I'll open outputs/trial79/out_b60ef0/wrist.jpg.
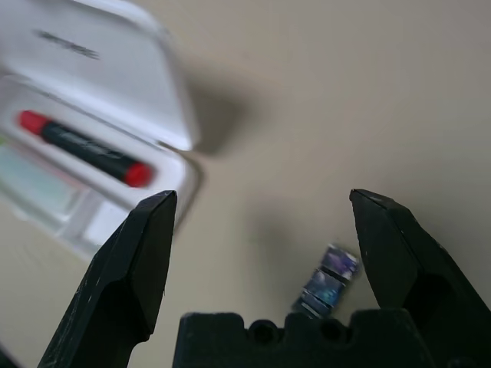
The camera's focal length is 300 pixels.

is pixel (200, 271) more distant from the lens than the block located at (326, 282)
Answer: yes
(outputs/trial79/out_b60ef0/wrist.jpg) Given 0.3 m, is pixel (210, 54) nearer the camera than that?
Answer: yes
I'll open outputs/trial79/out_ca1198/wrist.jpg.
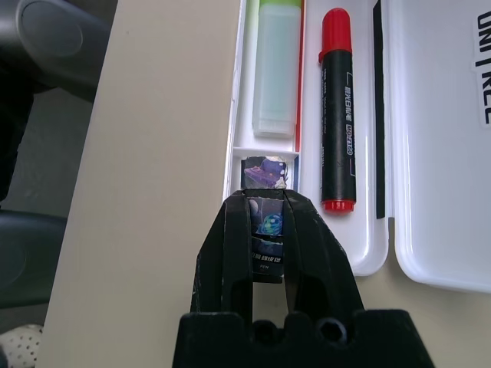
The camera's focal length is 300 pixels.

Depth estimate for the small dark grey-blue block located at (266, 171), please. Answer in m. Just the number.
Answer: 0.164
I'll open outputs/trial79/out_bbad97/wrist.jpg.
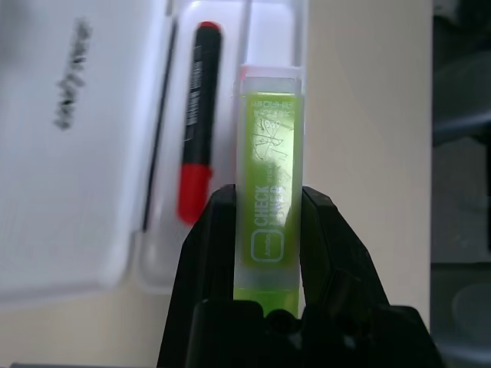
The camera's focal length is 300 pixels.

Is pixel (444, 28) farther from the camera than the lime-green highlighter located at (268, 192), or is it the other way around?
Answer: pixel (444, 28)
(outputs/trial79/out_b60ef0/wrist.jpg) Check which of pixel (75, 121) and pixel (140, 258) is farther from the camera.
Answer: pixel (75, 121)
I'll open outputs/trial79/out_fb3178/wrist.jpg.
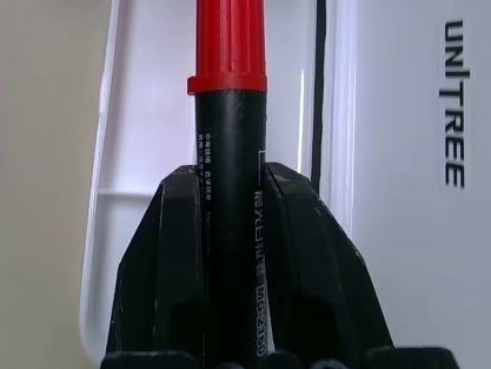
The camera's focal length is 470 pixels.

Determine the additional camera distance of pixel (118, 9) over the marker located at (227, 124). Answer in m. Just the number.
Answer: 0.072
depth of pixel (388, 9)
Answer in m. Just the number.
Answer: 0.175
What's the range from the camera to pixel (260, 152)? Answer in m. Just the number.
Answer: 0.113
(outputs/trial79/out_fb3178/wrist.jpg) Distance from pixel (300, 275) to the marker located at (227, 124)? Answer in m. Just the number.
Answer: 0.042
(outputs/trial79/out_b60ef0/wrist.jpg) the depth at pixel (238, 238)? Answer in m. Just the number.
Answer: 0.185
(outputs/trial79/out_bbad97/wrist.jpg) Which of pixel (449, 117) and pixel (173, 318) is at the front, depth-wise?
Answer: pixel (173, 318)
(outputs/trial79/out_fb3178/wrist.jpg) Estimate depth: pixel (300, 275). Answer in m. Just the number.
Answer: 0.083
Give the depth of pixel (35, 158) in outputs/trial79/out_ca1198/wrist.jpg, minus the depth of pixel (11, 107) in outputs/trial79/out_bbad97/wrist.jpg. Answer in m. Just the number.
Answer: 0.750
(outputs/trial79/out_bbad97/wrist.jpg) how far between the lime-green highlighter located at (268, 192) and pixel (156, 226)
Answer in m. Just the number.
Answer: 0.092
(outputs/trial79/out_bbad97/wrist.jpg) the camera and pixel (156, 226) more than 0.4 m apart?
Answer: no
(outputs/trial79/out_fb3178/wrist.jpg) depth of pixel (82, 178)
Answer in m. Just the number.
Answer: 0.175
